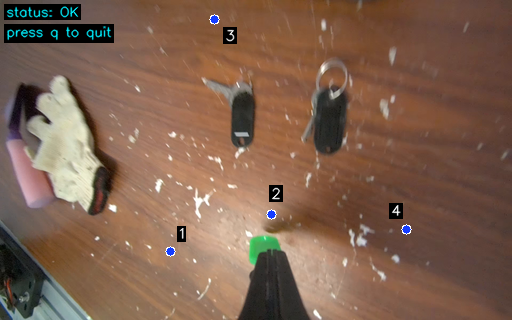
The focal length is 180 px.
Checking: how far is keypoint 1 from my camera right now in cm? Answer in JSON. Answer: {"estimate_cm": 19.7}
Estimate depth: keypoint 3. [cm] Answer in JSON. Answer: {"estimate_cm": 19.4}
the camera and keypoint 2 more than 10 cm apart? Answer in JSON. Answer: {"estimate": true}
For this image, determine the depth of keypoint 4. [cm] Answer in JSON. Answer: {"estimate_cm": 12.8}
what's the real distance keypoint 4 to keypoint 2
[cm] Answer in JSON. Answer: {"estimate_cm": 9.9}
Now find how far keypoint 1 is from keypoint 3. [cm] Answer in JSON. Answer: {"estimate_cm": 24.1}
